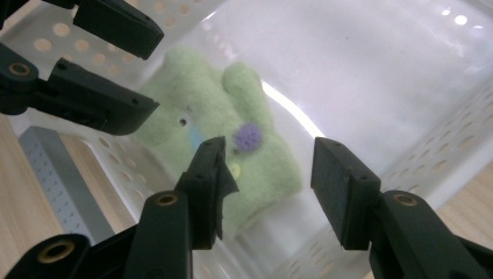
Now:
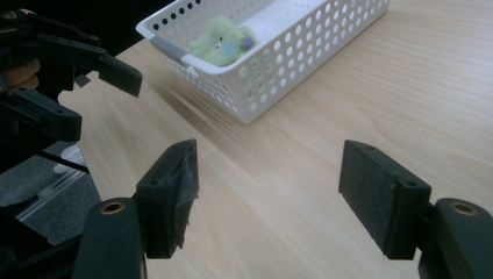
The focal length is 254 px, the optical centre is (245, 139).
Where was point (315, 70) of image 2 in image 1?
hidden
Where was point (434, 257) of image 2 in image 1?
on the gripper
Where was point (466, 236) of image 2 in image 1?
on the gripper
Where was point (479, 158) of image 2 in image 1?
out of view
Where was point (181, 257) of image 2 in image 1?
out of view
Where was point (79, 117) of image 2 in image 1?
moved
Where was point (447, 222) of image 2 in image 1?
on the gripper
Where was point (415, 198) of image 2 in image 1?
on the gripper
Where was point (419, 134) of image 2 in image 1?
out of view
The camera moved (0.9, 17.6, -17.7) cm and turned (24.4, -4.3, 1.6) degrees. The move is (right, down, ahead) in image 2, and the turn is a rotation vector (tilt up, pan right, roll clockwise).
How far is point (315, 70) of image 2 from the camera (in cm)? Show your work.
Match in image 1: hidden, so can't triangulate
Depth ≈ 30.4 cm
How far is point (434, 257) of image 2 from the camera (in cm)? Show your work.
Match in image 1: it moves with the camera, so can't triangulate
Depth ≈ 6.4 cm
